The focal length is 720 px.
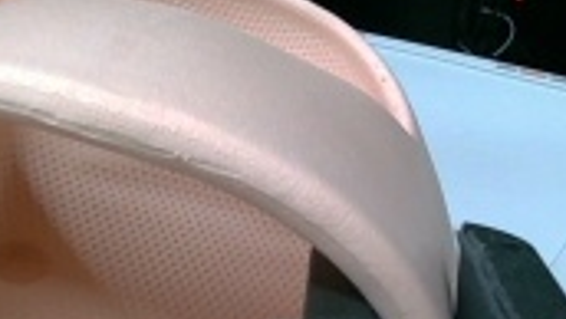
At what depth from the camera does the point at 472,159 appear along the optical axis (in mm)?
265

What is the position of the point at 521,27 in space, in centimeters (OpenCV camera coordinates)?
(67.3, -36.9, 200.2)

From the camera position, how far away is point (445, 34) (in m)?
1.666

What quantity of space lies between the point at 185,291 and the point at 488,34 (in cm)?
188.6

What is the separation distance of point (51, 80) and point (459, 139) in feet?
0.727

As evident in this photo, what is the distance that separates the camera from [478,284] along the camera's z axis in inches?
3.35

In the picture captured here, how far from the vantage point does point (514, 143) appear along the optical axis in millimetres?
273

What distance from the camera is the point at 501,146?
0.272m

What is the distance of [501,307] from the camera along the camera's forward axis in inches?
3.09

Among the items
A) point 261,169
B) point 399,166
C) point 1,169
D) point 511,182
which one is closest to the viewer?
point 261,169

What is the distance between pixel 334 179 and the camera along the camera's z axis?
0.081 meters

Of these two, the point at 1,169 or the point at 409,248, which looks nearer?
the point at 409,248

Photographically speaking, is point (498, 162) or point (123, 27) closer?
point (123, 27)

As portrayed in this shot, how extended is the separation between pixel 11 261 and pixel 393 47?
0.763ft

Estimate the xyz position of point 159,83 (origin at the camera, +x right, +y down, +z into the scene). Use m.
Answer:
(-0.013, -0.008, 0.081)

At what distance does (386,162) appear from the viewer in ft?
0.315

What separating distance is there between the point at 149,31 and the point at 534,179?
19.2 centimetres

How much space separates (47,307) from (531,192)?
161mm

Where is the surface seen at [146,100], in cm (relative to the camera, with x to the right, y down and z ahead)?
(-1.4, -0.6, 7.7)

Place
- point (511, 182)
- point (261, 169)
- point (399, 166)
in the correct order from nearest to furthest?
point (261, 169)
point (399, 166)
point (511, 182)

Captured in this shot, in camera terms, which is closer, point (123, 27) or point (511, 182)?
point (123, 27)

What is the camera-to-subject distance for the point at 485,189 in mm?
247

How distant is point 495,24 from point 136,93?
1972 mm
